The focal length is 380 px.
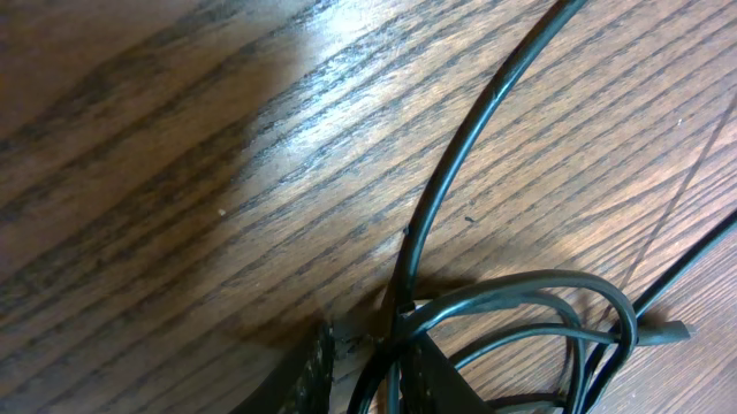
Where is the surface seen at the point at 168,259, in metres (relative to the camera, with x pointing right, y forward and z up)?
(-0.040, 0.074, -0.010)

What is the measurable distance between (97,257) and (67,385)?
3.0 centimetres

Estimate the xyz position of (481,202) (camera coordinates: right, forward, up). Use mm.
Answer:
(30, 100, 1)

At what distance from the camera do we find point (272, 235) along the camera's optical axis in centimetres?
8.1

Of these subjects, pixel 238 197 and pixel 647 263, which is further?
pixel 647 263

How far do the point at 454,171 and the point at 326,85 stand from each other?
1.48 inches

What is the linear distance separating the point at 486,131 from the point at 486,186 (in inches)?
0.59

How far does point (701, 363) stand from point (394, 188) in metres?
0.240

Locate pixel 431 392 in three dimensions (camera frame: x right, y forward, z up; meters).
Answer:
(0.010, 0.060, -0.030)

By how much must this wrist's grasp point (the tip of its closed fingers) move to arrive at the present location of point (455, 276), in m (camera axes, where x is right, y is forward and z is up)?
(0.025, 0.012, 0.014)

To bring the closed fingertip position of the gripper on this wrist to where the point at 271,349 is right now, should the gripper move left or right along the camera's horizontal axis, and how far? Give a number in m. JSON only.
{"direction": "left", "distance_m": 0.023}

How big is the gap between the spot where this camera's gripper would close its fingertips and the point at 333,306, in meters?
0.012

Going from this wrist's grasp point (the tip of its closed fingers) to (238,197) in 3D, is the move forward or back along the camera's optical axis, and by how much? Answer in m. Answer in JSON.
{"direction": "back", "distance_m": 0.021}

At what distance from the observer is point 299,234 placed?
8.3cm

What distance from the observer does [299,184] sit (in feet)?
0.258

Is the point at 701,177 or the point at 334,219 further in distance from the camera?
the point at 701,177

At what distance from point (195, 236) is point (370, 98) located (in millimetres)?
45

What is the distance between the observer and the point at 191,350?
0.083 m

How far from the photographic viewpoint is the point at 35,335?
7.0 centimetres

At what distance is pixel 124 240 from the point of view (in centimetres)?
7.0

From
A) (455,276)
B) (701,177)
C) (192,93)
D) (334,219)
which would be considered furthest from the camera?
(701,177)

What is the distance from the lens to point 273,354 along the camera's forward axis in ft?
0.304

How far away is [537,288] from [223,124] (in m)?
0.098

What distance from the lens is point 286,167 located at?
0.250 feet

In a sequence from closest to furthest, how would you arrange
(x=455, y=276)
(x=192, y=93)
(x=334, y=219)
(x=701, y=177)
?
(x=192, y=93)
(x=334, y=219)
(x=455, y=276)
(x=701, y=177)

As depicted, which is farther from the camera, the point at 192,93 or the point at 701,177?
the point at 701,177

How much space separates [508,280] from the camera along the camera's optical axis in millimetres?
108
